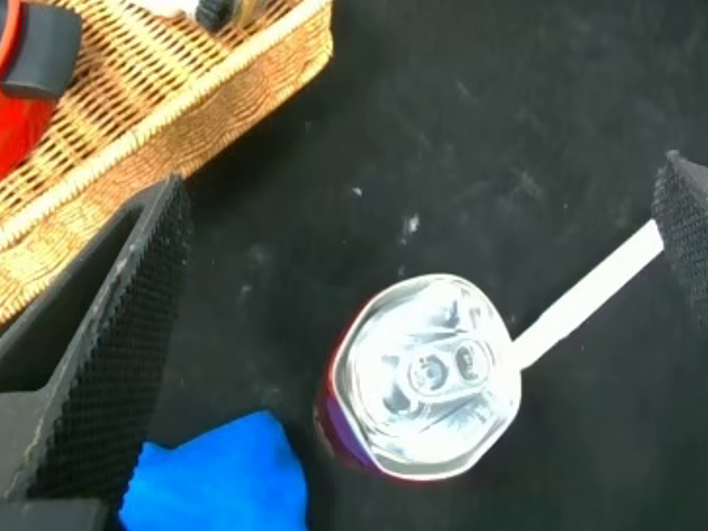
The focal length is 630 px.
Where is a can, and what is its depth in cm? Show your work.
Pixel: (419, 401)
Opposite edges: (380, 472), (473, 286)
Size in pixels = √((473 − 380)² + (472 − 286)²) = 208 px
Physical size ≈ 5.8 cm
Depth = focal length × physical size ÷ size in pixels = 630 × 5.8 ÷ 208 = 17.6 cm
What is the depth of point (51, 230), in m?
0.28
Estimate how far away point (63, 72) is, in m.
0.28
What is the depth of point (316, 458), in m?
0.30
